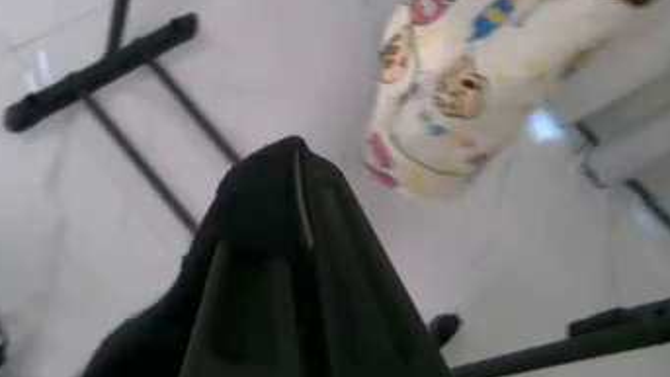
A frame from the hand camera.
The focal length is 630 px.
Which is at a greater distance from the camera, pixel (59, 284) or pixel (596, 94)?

Pixel (596, 94)

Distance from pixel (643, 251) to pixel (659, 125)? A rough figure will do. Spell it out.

Twenty-eight centimetres

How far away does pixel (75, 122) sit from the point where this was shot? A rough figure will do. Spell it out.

One hundred one centimetres

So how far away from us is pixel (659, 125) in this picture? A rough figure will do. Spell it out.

One hundred twenty-eight centimetres

